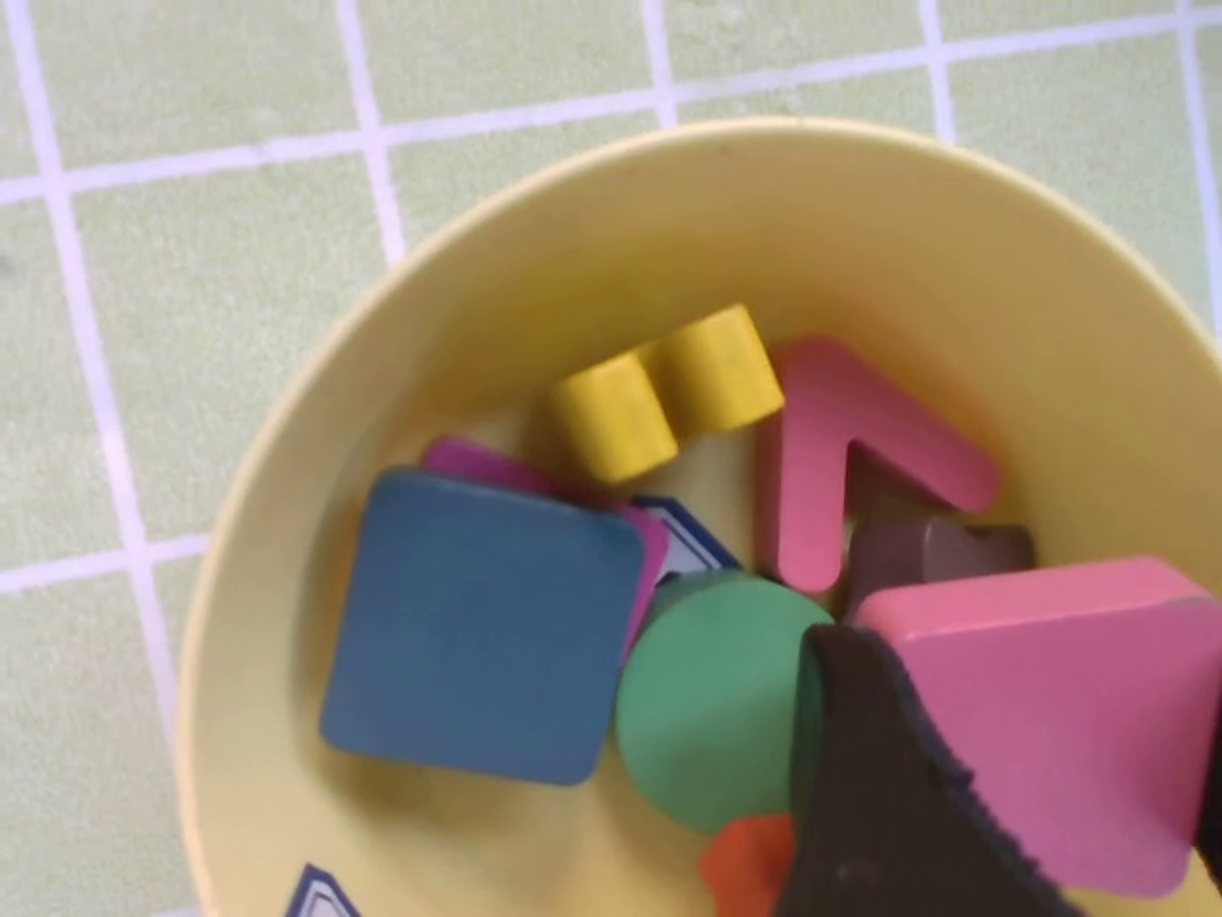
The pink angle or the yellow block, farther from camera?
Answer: The pink angle.
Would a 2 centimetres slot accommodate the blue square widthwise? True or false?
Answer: False.
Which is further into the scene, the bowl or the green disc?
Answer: The green disc.
